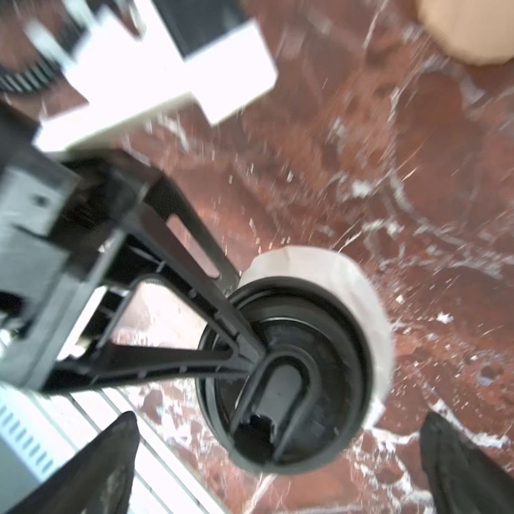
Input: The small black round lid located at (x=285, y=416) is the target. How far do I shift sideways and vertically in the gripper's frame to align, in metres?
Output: right by 0.003m, down by 0.028m
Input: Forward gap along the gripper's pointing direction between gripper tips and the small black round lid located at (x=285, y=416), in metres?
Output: about 0.023m
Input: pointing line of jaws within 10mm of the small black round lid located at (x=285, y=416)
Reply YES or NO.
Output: NO
